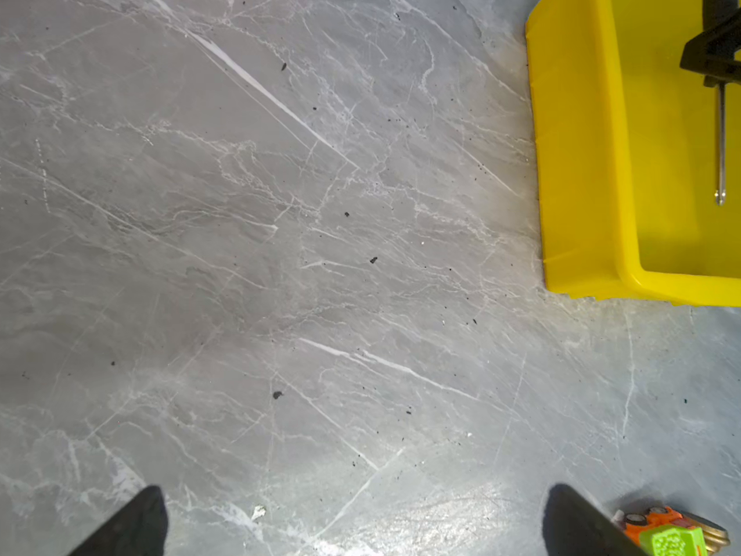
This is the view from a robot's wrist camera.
The forward offset of the yellow bin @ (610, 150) from the gripper's fingertips along the approach axis is 18.6 centimeters.
To center the yellow bin on the tool axis, the gripper moves 15.2 centimeters right and 5.0 centimeters up.
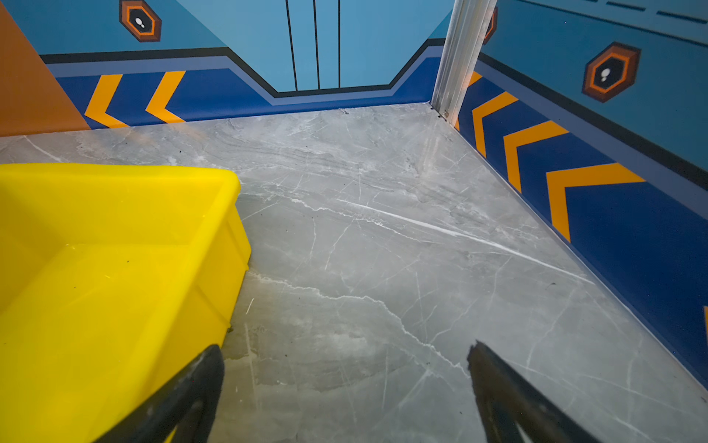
The forward offset of the yellow bin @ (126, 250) from the gripper's fingertips along the approach axis is 11.0 centimeters.
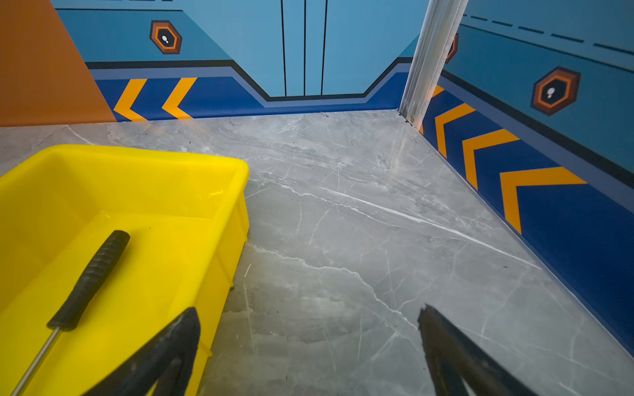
The forward offset of the yellow bin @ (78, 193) from the gripper's fingertips along the approach axis is 12.3 centimeters.
